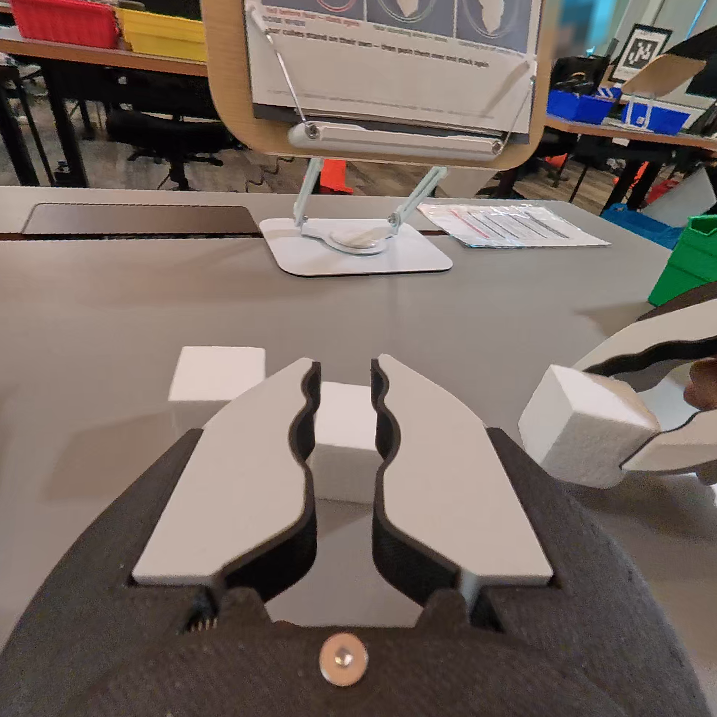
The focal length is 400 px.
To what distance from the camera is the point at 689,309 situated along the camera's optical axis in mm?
240

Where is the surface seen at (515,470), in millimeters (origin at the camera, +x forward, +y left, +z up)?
(82, -33, -24)

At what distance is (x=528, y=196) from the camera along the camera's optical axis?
394.5 cm

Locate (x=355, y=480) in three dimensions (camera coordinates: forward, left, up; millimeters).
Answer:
(214, 1, -69)

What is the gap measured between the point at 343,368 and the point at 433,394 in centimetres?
22.4

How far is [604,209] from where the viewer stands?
3014 millimetres

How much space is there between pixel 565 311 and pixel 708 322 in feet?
0.814

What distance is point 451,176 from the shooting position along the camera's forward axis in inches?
108.73

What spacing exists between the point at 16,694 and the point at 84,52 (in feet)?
5.671

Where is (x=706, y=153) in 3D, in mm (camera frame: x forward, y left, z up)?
(2617, -2151, 1238)

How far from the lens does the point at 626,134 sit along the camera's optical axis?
7.206ft

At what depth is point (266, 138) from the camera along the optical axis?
0.356 metres

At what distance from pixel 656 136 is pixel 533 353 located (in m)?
2.652

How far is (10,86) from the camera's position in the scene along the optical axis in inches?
135.18

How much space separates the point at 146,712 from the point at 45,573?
0.188 m

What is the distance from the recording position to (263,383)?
0.356ft

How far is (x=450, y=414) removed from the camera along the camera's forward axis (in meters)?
0.098

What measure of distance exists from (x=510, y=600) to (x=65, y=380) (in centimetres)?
31.1
